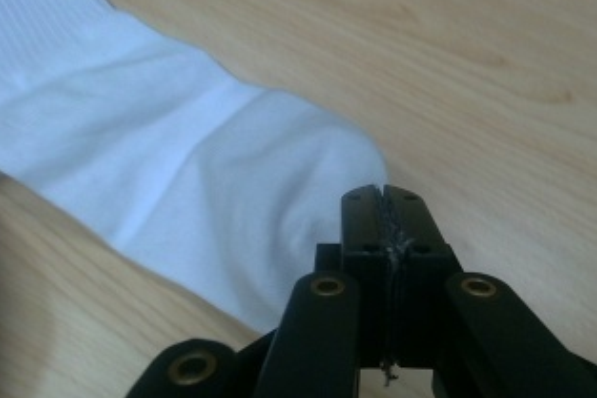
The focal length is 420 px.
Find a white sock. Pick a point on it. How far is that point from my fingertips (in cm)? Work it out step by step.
Where the fingertips would meet: pixel (369, 227), depth: about 11.2 cm
White sock: pixel (201, 166), depth: about 15.1 cm
Forward = object depth - fingertip depth = 15.1 - 11.2 = 3.9 cm
Right of the fingertips: about -5.8 cm
Down from the fingertips: about -2.0 cm
Straight-line distance = sqrt(forward^2 + right^2 + down^2) = sqrt(3.9^2 + (-5.8)^2 + (-2.0)^2) = 7.3 cm
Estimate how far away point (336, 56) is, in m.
0.183
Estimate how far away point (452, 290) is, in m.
0.071
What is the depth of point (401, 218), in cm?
9.1
